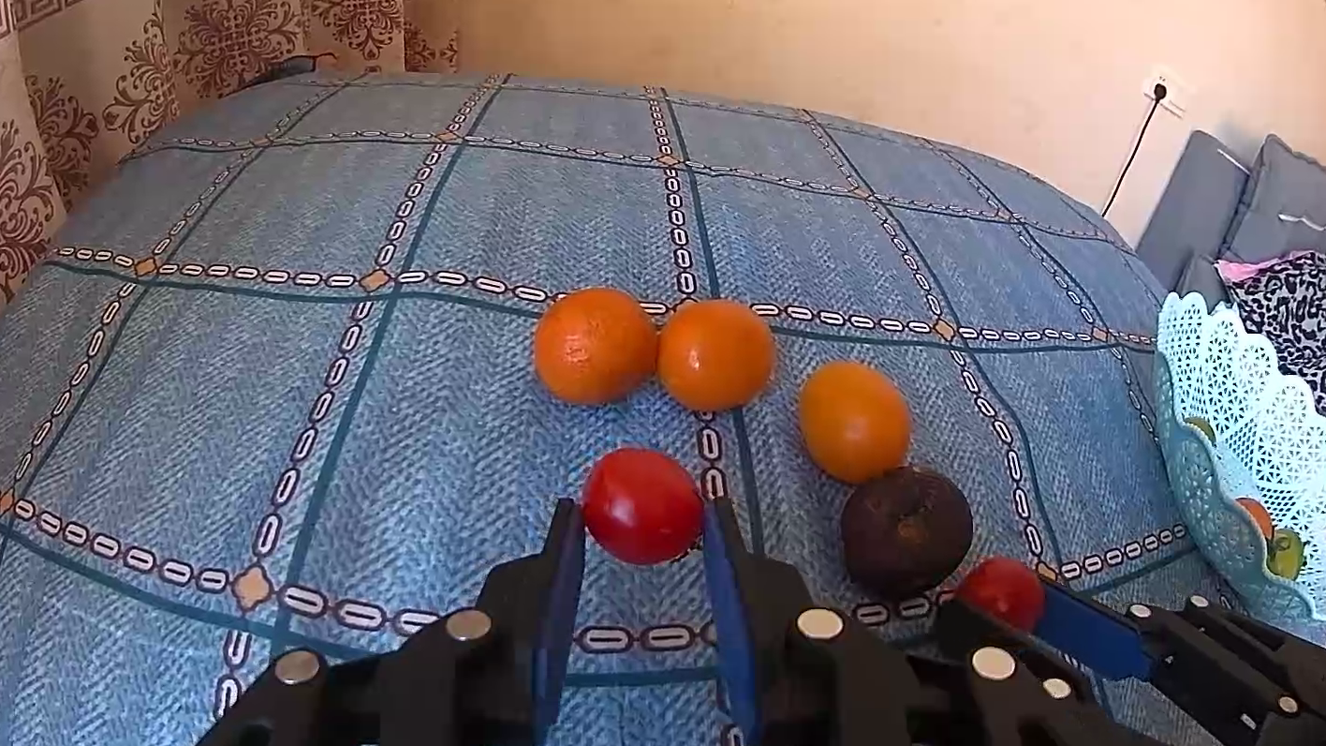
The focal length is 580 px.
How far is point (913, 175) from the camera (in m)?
0.377
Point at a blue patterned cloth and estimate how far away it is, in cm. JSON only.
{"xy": [257, 419], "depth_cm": 15.5}
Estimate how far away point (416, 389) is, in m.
0.175
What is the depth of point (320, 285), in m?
0.202
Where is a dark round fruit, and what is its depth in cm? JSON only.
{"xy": [907, 525], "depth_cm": 14.6}
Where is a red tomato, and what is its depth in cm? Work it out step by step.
Position in the image: (641, 503)
Edge pixels: (642, 449), (642, 564)
Apparent size = 564 - 449 = 115 px
Real size ≈ 2.5 cm
Depth = focal length × real size / apparent size = 580 × 2.5 / 115 = 12.6 cm
